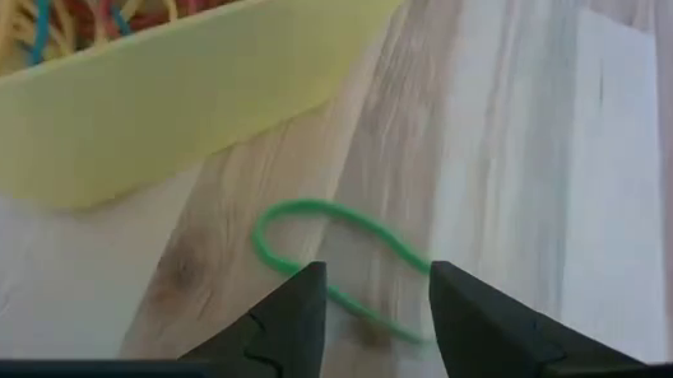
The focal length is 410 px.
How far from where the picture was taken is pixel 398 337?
0.417 ft

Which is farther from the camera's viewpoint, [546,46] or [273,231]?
[546,46]

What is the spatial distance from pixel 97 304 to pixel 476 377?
0.327 feet

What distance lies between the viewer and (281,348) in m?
0.062

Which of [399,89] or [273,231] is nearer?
[273,231]

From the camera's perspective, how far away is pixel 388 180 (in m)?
0.147

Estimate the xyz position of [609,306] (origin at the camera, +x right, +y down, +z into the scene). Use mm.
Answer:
(100, 43, 147)

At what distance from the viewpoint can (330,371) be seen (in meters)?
0.119

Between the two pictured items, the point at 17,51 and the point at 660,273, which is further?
the point at 660,273

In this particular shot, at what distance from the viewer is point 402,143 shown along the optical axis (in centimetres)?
15.4

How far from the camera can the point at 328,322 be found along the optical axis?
125 mm

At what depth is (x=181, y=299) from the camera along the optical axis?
0.118 metres

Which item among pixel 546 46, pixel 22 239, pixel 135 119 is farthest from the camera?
pixel 546 46

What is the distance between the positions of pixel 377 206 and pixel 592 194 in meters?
0.091

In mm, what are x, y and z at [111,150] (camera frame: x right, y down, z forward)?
(-54, -9, 100)

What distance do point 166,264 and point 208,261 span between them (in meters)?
0.012

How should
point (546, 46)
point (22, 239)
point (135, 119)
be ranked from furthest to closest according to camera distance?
point (546, 46), point (22, 239), point (135, 119)

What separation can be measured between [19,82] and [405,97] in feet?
0.410

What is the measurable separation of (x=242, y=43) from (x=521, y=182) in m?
0.119

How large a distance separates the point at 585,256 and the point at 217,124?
13.9cm

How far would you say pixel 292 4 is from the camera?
0.085 m

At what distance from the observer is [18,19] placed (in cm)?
12.5

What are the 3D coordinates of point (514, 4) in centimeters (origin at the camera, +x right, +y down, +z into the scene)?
(8.4, -8.7, 19.6)
